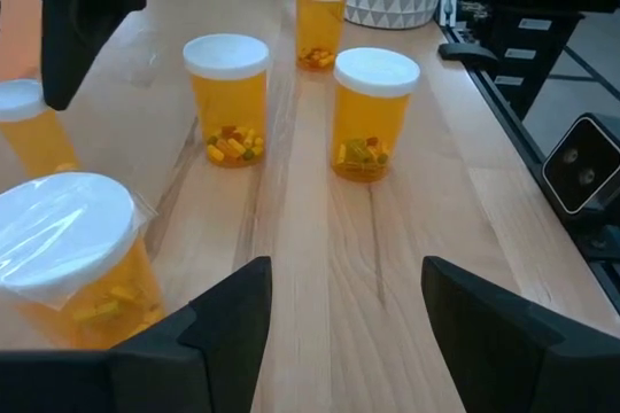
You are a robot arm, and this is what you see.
In 3D, how far are the fingertips from the large-cap bottle at (60, 258), in centimeters?
7.8 centimeters
